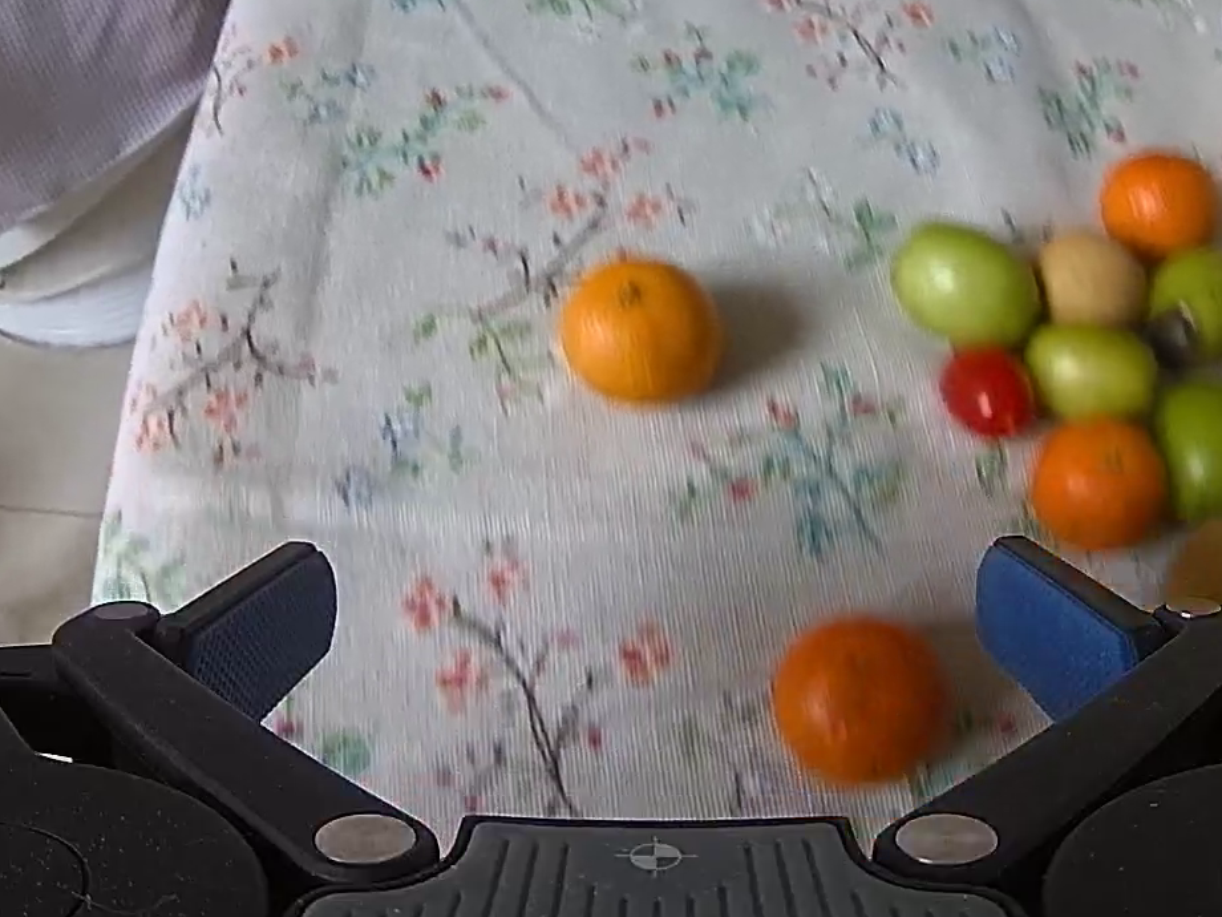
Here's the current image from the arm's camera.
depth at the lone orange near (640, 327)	20.6 cm
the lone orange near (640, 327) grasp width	3.7 cm
